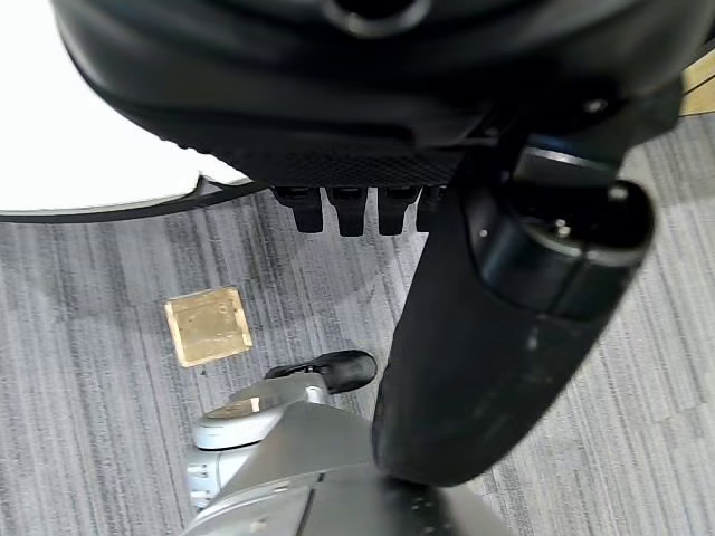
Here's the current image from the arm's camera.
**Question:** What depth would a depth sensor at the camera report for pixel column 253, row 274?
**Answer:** around 623mm

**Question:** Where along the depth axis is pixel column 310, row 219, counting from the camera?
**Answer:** around 152mm

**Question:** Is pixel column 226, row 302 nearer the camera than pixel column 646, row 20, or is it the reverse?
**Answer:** pixel column 646, row 20

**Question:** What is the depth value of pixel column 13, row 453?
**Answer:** around 547mm

